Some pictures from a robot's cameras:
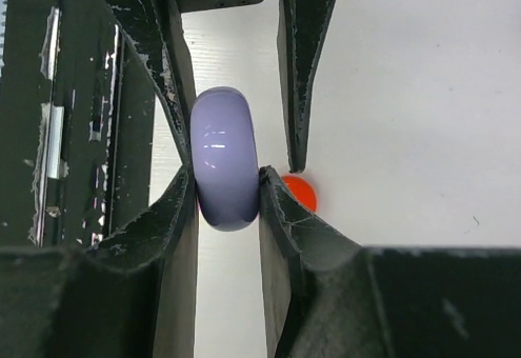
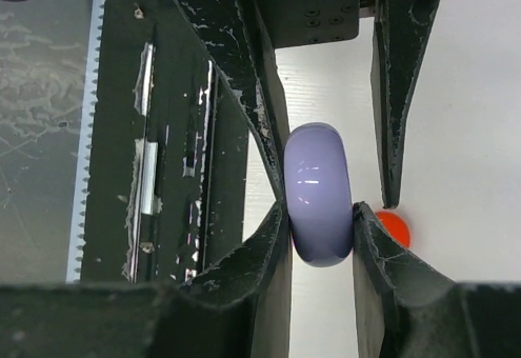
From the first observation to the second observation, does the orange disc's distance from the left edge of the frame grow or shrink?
Grow.
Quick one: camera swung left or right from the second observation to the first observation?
Right.
